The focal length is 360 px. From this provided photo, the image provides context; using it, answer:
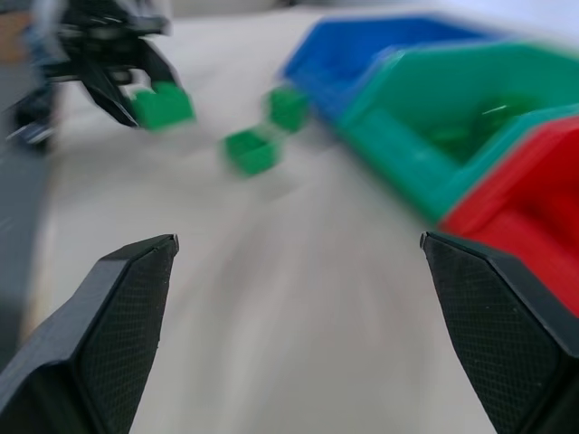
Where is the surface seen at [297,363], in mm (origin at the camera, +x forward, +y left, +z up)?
(159, -6, -66)

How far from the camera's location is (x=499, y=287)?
0.069m

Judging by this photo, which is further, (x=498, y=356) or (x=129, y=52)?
(x=129, y=52)

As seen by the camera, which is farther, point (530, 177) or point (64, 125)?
point (64, 125)

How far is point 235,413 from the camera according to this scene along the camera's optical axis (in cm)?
14.2

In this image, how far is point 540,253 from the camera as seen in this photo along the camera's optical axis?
0.161m

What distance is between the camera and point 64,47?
248mm

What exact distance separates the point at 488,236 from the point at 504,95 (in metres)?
0.174

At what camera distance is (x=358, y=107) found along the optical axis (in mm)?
253

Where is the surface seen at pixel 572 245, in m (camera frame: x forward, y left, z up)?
(0.158, -0.129, -0.013)

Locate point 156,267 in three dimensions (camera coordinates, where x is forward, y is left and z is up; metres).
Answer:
(0.087, 0.031, -0.012)

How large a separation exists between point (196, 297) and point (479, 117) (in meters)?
0.263

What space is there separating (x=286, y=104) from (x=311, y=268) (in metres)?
0.159

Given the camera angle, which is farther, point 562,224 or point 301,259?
point 301,259

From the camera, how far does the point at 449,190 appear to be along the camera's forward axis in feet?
0.627

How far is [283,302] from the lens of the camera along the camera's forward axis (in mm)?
184

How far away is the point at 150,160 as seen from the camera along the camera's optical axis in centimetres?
29.6

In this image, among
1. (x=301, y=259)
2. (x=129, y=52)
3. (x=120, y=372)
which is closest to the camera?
(x=120, y=372)

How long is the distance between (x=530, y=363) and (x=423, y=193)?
0.155m

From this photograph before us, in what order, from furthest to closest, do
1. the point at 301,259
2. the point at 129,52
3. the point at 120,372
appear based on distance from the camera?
the point at 129,52 → the point at 301,259 → the point at 120,372

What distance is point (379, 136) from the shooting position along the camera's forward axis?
0.238m

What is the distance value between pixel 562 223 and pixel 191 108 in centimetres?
23.2
